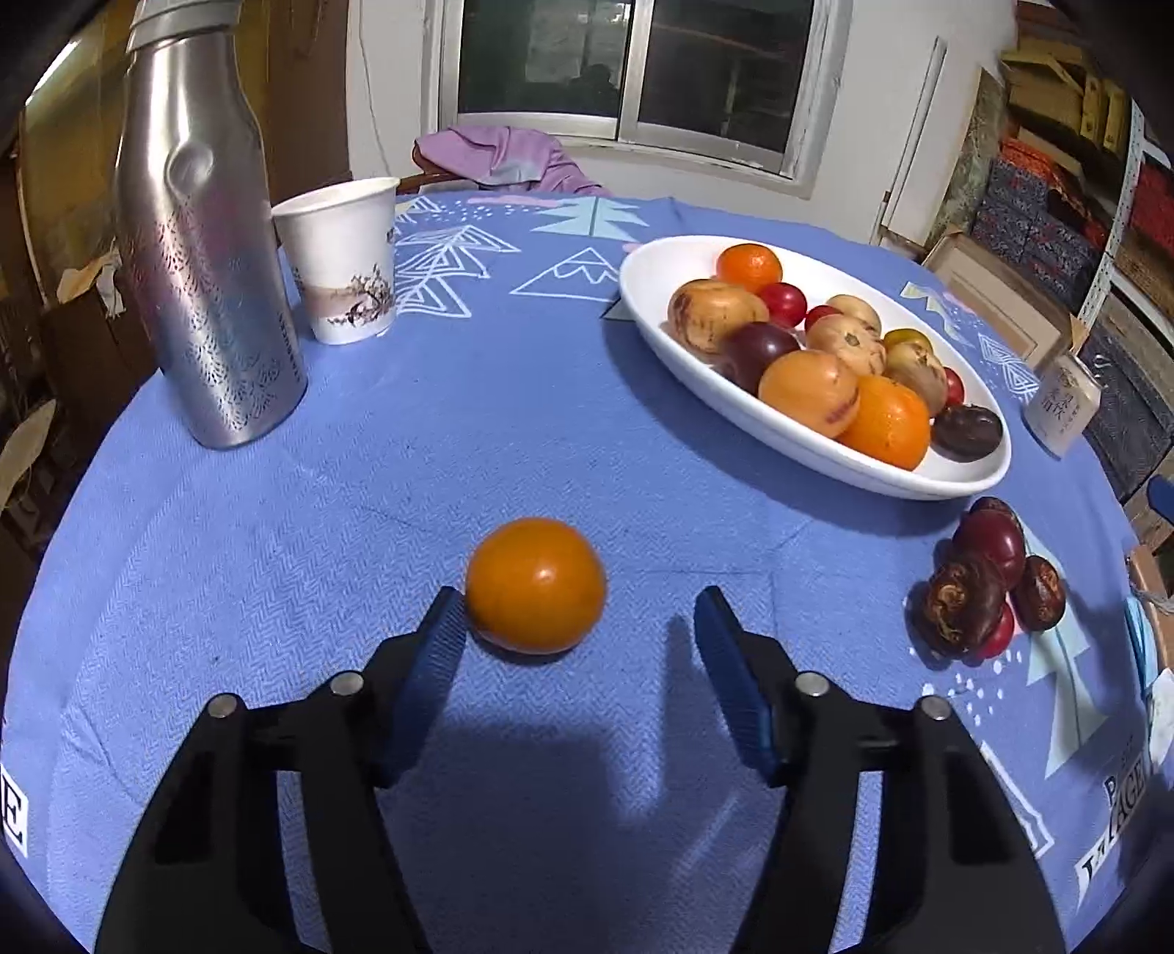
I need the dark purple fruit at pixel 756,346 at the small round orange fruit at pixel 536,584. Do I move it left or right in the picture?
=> Left
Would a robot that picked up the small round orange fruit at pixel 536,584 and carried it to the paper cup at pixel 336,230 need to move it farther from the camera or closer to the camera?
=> Farther
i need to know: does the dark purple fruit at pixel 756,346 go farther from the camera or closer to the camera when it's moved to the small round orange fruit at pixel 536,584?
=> Closer
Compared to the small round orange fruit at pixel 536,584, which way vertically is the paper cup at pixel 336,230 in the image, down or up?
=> Up
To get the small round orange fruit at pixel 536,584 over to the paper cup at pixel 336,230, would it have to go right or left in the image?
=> Left
